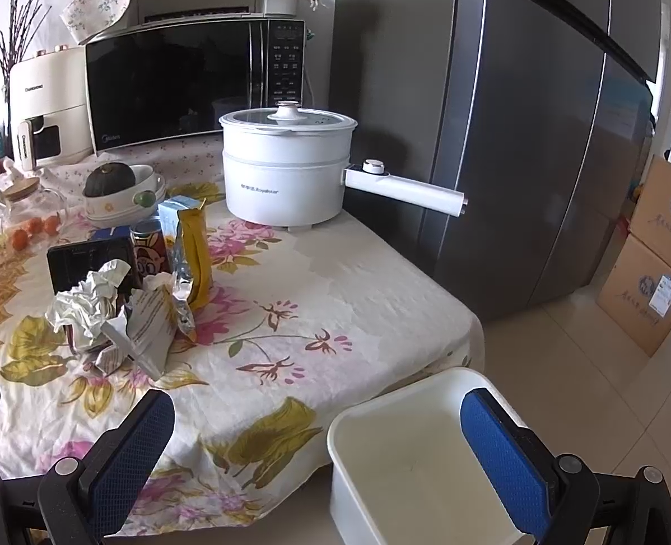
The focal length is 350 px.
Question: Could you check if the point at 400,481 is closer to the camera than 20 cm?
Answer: No.

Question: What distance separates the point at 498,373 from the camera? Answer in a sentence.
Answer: The z-distance from the camera to the point at 498,373 is 72.9 cm.

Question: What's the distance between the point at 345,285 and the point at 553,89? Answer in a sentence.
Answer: The point at 553,89 lies at a distance from the point at 345,285 of about 55.1 cm.

